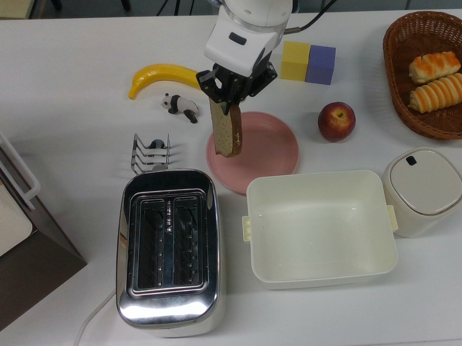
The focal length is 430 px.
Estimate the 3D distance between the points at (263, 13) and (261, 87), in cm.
19.1
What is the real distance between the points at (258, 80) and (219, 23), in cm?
17.4
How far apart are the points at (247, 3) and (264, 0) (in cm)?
2.3
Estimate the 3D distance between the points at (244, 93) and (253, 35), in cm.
17.3
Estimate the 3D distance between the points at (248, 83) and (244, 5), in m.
0.168
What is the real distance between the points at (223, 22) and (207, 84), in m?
0.125
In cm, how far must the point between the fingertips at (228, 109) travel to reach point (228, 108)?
2.1
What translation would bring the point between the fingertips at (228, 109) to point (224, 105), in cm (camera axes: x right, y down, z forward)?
-0.4, -0.2, -2.7
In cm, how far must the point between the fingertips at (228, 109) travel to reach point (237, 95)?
4.5
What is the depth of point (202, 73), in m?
0.640
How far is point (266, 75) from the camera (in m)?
0.682
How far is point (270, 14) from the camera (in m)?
0.514
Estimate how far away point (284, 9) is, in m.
0.519
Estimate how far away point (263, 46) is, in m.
0.530
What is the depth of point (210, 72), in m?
0.635
